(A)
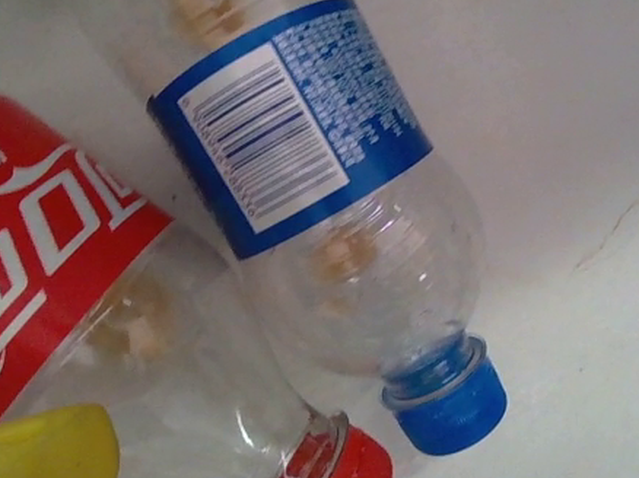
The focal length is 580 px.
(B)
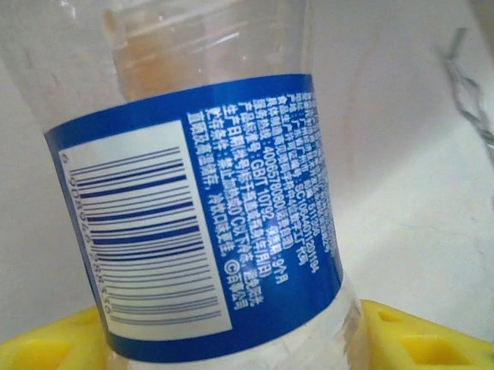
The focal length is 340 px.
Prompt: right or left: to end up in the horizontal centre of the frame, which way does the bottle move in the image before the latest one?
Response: right

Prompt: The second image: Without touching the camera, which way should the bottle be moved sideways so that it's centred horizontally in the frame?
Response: right

